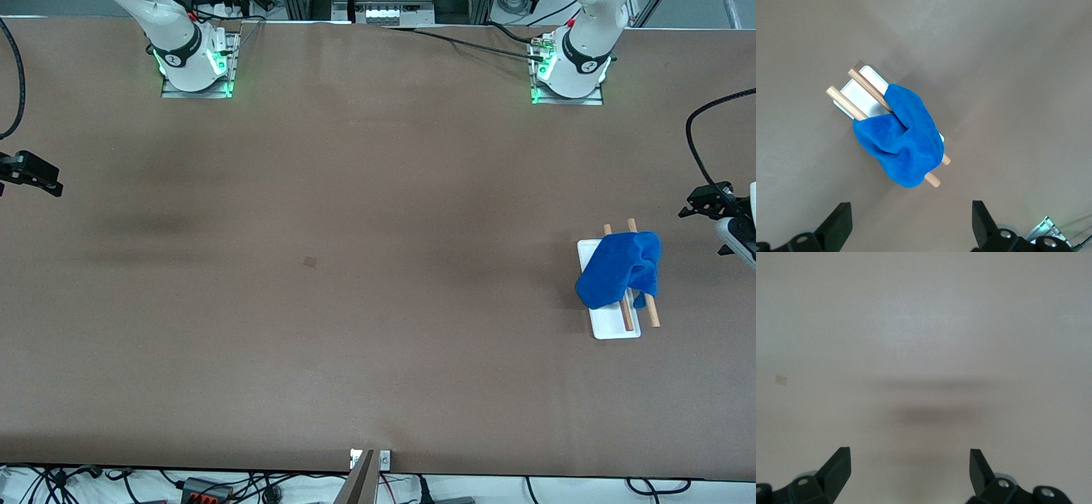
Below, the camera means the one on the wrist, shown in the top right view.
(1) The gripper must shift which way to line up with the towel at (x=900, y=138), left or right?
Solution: Left
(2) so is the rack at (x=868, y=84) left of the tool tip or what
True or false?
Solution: True
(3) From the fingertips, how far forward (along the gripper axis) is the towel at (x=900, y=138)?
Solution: ~5.0 in
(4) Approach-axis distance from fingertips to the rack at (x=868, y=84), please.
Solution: ~6.8 in
